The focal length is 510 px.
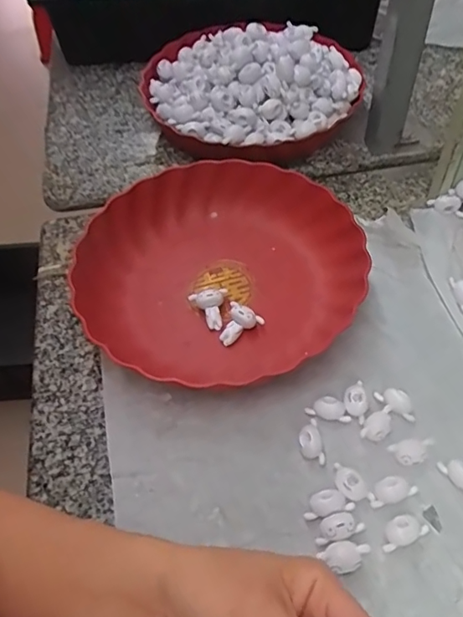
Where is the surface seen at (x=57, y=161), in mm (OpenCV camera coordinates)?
(-199, -168, 597)

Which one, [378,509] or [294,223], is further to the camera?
[294,223]

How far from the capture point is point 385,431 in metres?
0.372

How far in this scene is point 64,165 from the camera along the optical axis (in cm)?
59.0

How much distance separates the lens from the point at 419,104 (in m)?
0.632

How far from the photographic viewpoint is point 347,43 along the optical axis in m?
0.711

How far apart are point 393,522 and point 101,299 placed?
0.288m

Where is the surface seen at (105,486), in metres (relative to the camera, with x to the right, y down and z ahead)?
(-0.092, 0.129, 0.371)

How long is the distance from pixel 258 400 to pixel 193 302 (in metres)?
0.109

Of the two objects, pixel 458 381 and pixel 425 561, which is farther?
pixel 458 381

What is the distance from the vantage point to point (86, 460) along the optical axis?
15.08 inches

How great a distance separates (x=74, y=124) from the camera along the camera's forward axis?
0.648 meters

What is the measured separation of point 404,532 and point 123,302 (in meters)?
0.292

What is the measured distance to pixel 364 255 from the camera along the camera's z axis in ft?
1.399

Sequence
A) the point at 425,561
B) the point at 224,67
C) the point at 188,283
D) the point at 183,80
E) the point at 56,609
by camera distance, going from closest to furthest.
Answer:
the point at 56,609 → the point at 425,561 → the point at 188,283 → the point at 224,67 → the point at 183,80

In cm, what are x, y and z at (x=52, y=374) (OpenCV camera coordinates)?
(-14.9, 5.6, 43.1)

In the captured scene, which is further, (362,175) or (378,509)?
(362,175)

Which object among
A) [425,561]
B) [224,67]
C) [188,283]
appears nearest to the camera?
[425,561]

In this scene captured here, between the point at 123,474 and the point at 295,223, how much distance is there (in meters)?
0.279

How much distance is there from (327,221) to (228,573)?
328 millimetres

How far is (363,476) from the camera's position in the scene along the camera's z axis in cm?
36.6

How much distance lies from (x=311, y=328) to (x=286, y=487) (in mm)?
139

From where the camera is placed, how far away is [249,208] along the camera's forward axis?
1.739 feet
